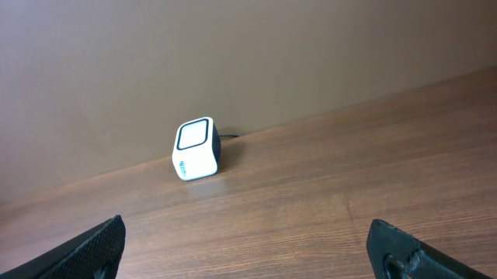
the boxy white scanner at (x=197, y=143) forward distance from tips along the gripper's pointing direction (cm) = 39.4
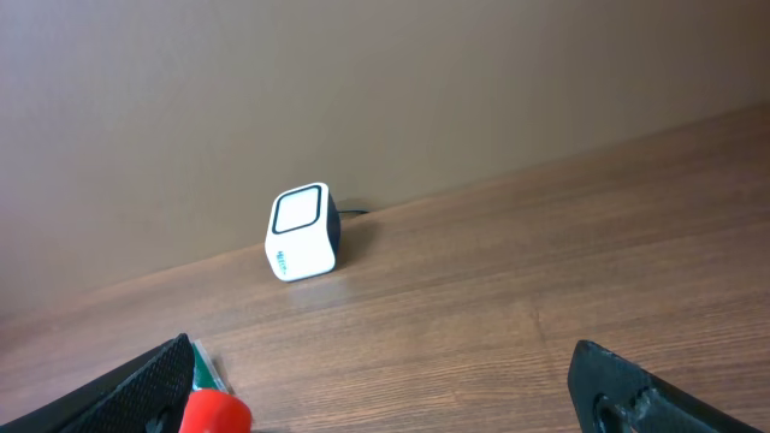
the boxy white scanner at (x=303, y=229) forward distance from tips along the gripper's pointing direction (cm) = 38.2
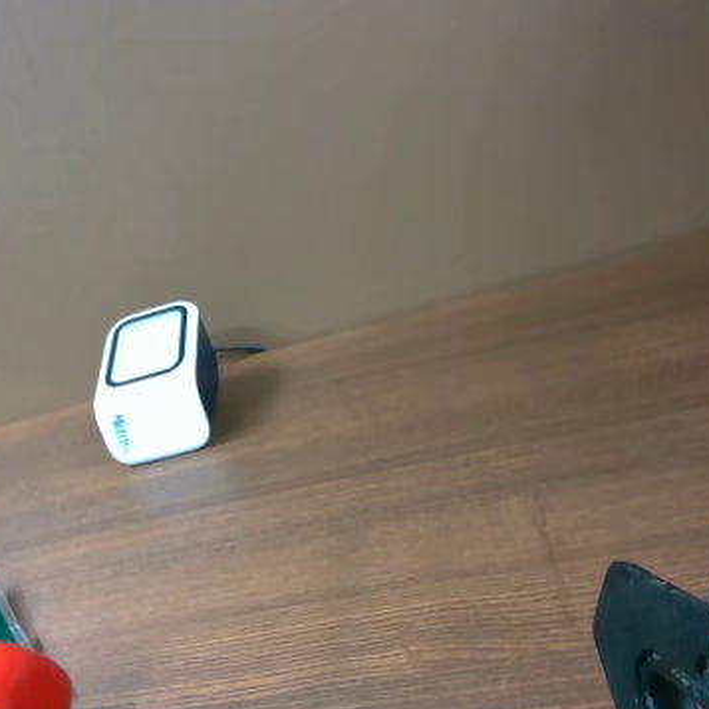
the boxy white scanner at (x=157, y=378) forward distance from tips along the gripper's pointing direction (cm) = 38.2
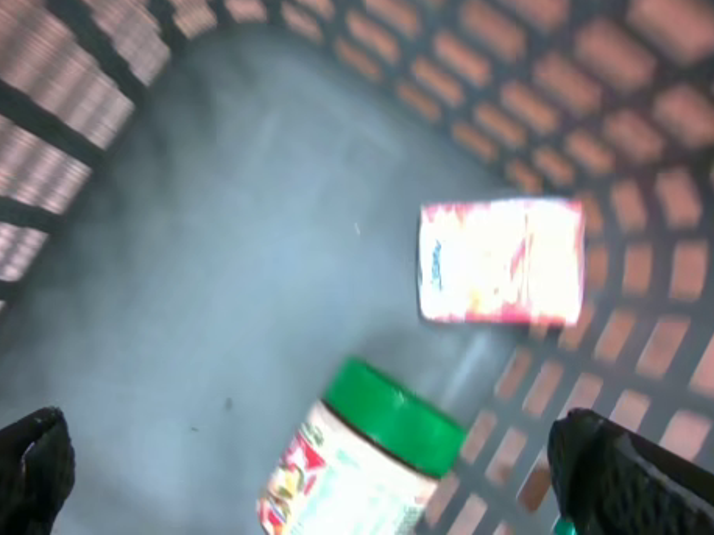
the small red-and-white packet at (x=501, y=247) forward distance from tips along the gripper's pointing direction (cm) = 14.5
